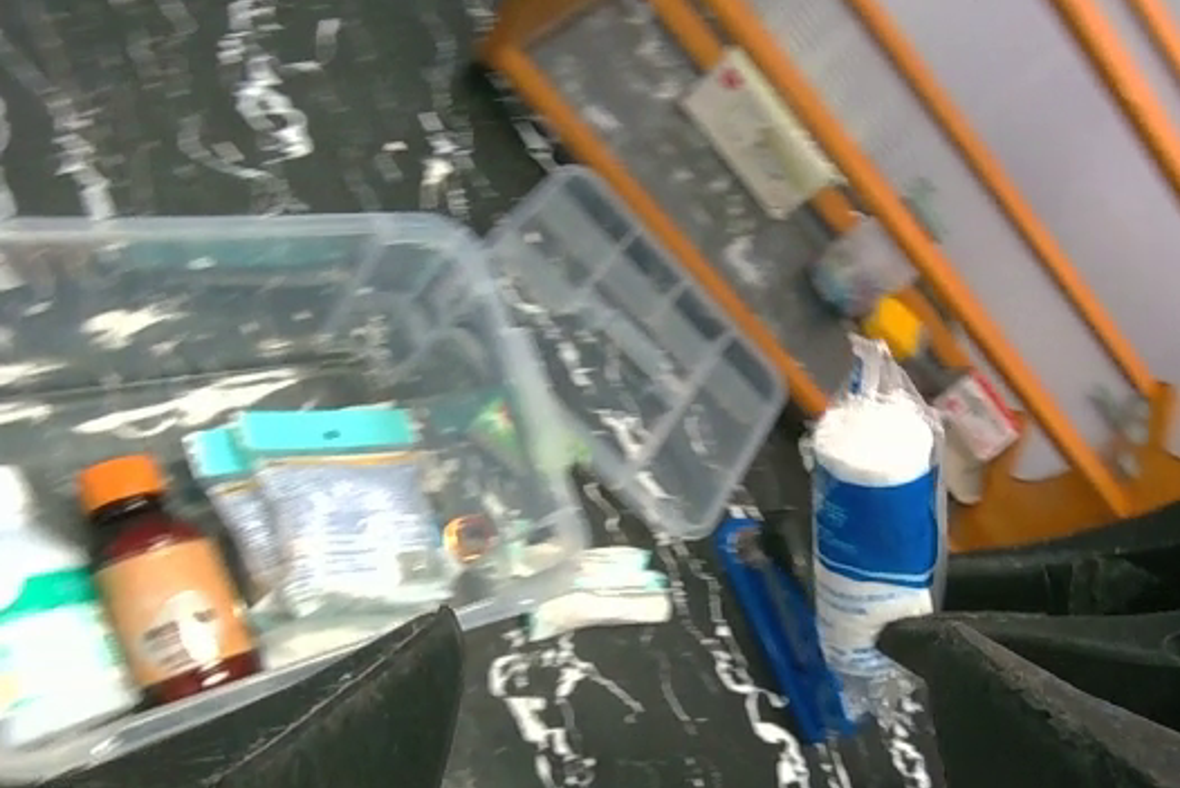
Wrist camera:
<question>Planning a pinch grasp on the packet located at (x=337, y=472): how wide is it?
[1] 40 mm [2] 69 mm [3] 117 mm</question>
<answer>[2] 69 mm</answer>
<question>Which is nearer to the camera, would you say: the brown bottle located at (x=176, y=609) or the packet located at (x=337, y=472)?
[1] the packet [2] the brown bottle</question>
<answer>[2] the brown bottle</answer>
<question>what is distance of the white bottle located at (x=61, y=665) to the camera
[1] 184 mm [2] 507 mm [3] 305 mm</question>
<answer>[3] 305 mm</answer>
